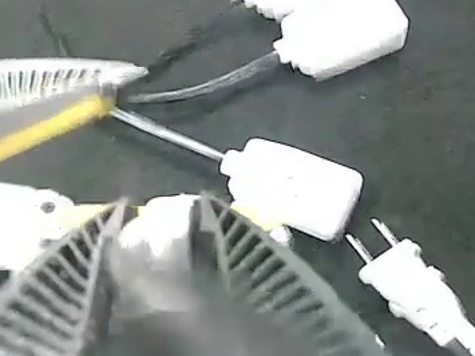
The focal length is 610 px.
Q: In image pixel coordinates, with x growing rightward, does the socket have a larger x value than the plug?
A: No.
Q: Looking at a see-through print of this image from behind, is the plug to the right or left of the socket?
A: Left.
